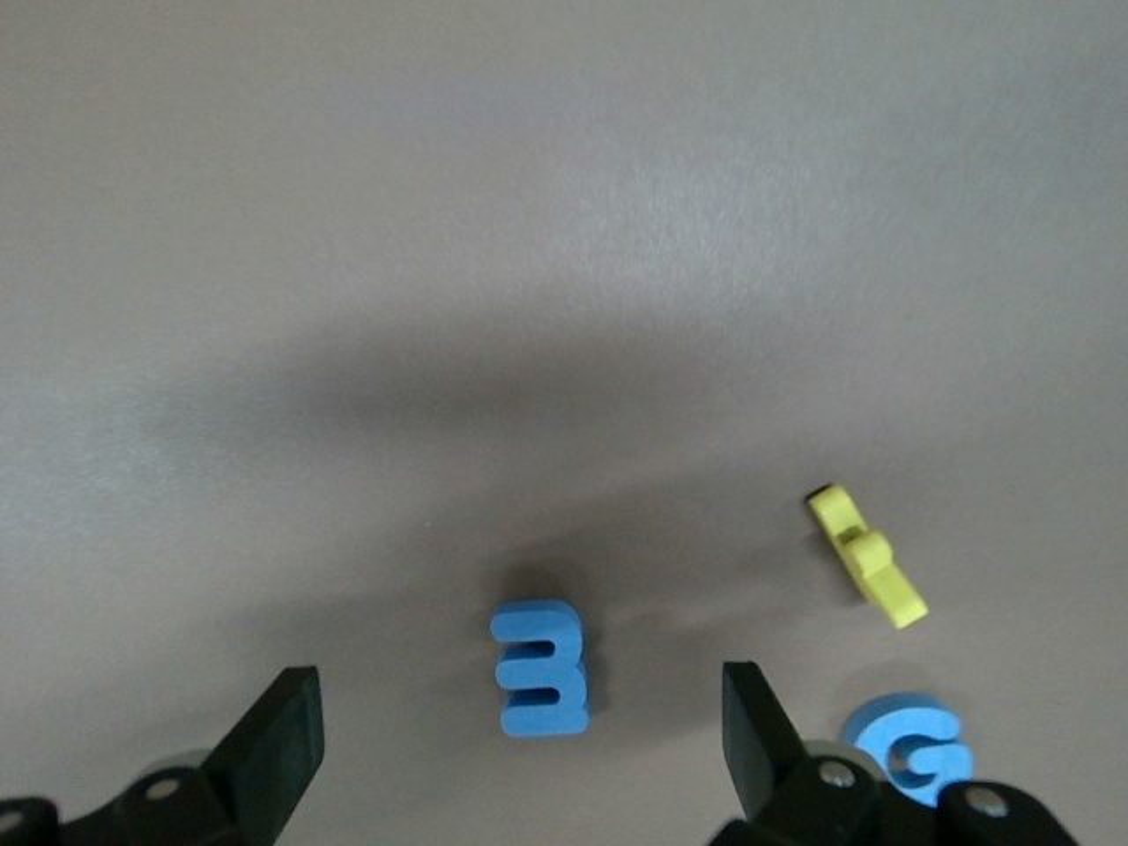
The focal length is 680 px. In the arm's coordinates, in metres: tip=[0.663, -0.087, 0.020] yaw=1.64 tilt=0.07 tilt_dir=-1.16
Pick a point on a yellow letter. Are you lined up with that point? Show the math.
Yellow letter: pixel (868, 557)
Where the gripper would land: (530, 640)
Offset right in the image ≈ 0.083 m
Offset up in the image ≈ 0.026 m
Image right, in the arm's axes = (cos(yaw), sin(yaw)) = (cos(1.64), sin(1.64)) = (-0.069, 0.998)
Image up, in the arm's axes = (-sin(yaw), cos(yaw)) = (-0.998, -0.069)
Move = offset right × image right + offset up × image up = 0.083 × (-0.069, 0.998) + 0.026 × (-0.998, -0.069) = (-0.032, 0.081) m
Goal = tip + move = (0.663, -0.087) + (-0.032, 0.081) = (0.631, -0.006) m
Length of the move = √((-0.032)² + 0.081²) = 0.087 m
Lined up (within 0.02 m)? 0.087 ≥ 0.02, so no
